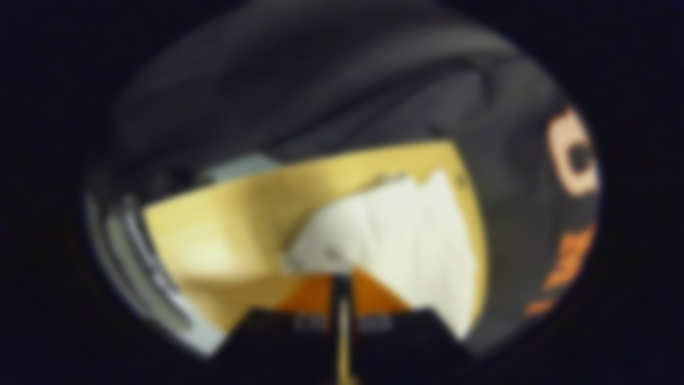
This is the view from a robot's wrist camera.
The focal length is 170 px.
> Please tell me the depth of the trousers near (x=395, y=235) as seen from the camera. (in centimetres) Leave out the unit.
18.1
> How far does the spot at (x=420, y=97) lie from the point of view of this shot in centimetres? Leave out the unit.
38.7
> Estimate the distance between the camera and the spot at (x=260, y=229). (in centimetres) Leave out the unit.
10.8
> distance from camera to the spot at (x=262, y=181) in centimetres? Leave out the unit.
11.5
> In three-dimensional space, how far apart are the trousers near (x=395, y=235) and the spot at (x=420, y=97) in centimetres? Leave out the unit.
46.7
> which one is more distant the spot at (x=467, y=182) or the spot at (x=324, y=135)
spot at (x=324, y=135)
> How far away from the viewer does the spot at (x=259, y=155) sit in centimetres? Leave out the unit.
77.0
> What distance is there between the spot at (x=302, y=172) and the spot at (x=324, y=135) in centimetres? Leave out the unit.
58.9
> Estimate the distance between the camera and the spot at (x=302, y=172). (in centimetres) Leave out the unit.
13.5
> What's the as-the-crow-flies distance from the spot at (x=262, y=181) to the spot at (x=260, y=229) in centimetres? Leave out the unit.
3.9
